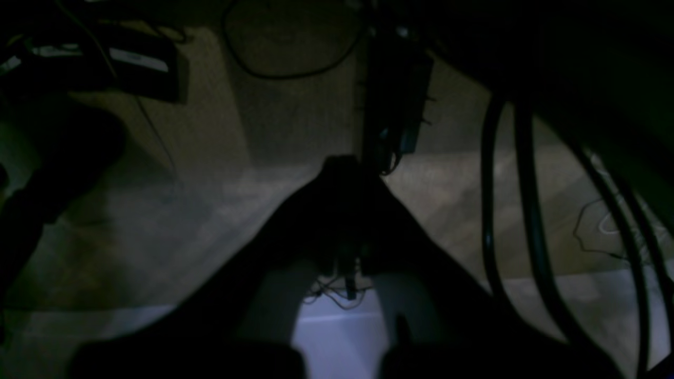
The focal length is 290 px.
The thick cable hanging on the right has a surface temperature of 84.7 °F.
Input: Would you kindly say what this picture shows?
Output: It shows a very dimly lit view of a brownish surface with dark equipment, loose wires and thick cables around a large black shape in the middle.
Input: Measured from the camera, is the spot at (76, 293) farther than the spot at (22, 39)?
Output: yes
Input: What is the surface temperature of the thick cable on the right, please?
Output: 84.7 °F
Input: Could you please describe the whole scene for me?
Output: The scene is dark and cluttered, with a large black silhouette rising from the bottom centre over a brownish surface. Thick dark cables curve down the right side, thin wires lie here and there, and a dark box-like object with a pale patch sits at the upper left. A paler strip with a faint bluish tint runs along the bottom.
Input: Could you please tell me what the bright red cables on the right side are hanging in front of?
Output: The cables on the right side are black rather than bright red, and they hang in front of a dull brownish surface.
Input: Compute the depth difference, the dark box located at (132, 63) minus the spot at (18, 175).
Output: -0.171 m
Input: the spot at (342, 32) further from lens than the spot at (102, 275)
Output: no
